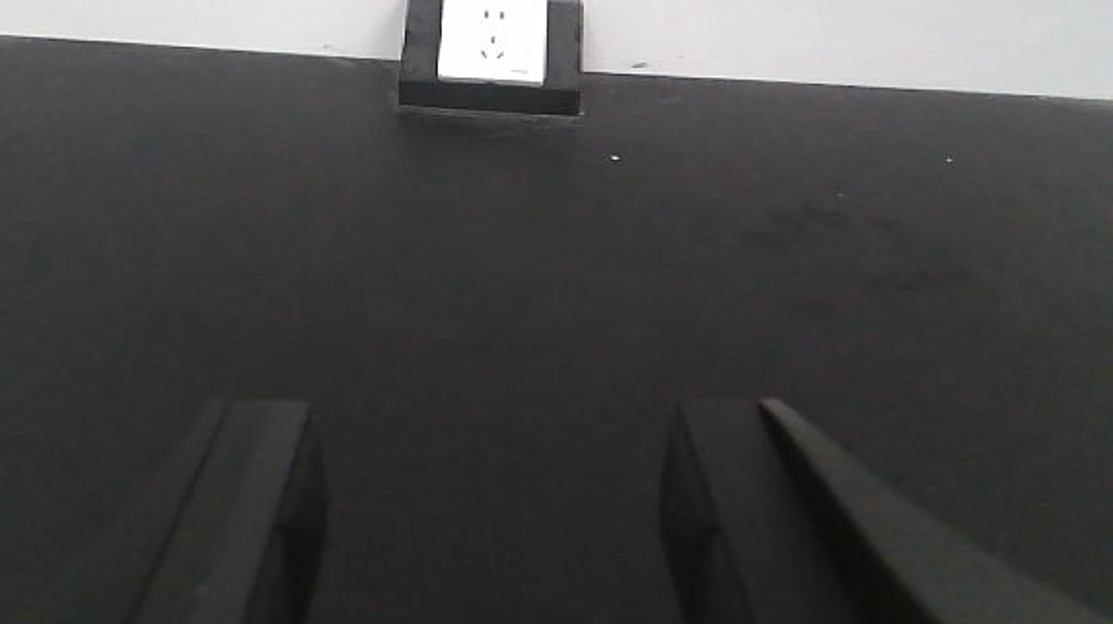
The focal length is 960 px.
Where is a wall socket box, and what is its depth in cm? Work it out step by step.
Position in the image: (487, 51)
Endpoints: (405, 46), (580, 56)
Span in the image = √((580 − 405)² + (56 − 46)²) = 175 px
Physical span ≈ 14.3 cm
Depth = focal length × physical span ÷ span in the image = 960 × 14.3 ÷ 175 = 78.4 cm
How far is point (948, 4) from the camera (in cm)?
80.7
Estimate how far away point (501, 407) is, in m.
0.497
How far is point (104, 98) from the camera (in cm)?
76.4
